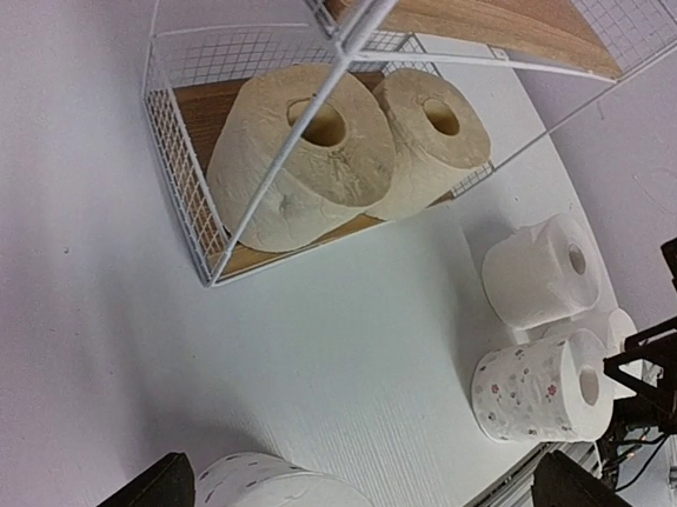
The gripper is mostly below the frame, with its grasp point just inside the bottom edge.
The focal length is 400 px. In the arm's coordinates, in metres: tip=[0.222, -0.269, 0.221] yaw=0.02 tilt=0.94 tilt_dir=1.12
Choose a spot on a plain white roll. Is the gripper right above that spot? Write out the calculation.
Plain white roll: at (539, 275)
Spot straight below the gripper: (209, 435)
Error right in the picture ≈ 0.289 m
Error up in the picture ≈ 0.153 m
Picture right, in the arm's axes = (cos(yaw), sin(yaw)) = (cos(0.02), sin(0.02)) = (1.000, 0.020)
Picture up, in the arm's axes = (-sin(yaw), cos(yaw)) = (-0.020, 1.000)
Move = error right * picture right + error up * picture up = 0.289 * (1.000, 0.020) + 0.153 * (-0.020, 1.000) = (0.286, 0.159) m
New position = tip + move = (0.222, -0.269) + (0.286, 0.159) = (0.508, -0.110) m
Distance to move = sqrt(0.286^2 + 0.159^2) = 0.327 m
Lined up (within 0.02 m)? 0.327 >= 0.02, so no
